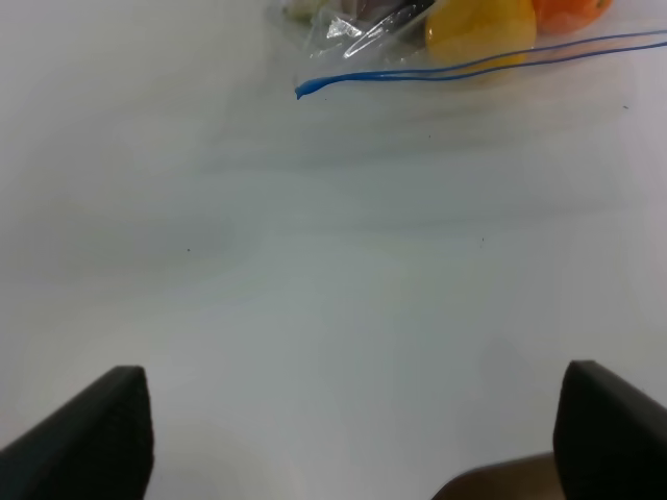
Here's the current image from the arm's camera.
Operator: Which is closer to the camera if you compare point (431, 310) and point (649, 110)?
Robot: Point (431, 310)
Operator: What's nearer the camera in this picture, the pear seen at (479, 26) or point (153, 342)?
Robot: Point (153, 342)
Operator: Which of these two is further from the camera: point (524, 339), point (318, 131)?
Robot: Point (318, 131)
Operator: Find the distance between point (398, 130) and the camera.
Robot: 470 millimeters
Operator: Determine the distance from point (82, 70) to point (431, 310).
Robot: 322 millimeters
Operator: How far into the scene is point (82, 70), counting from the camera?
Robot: 488 millimeters
